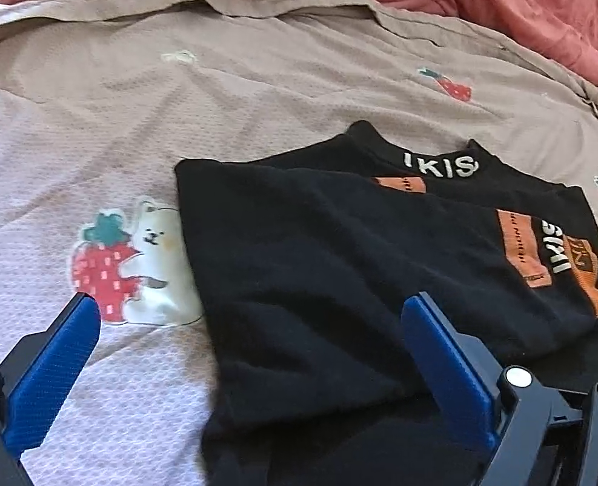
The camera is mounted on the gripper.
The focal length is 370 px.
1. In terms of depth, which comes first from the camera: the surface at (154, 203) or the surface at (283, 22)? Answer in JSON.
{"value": "surface at (154, 203)"}
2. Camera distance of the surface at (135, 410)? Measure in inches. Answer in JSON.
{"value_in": 6.1}
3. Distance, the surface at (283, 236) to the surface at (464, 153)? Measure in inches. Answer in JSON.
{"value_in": 8.4}
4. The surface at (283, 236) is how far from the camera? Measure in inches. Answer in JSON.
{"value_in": 7.9}
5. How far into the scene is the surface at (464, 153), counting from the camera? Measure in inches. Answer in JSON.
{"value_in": 12.4}
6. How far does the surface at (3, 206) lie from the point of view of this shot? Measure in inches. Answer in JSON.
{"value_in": 7.5}
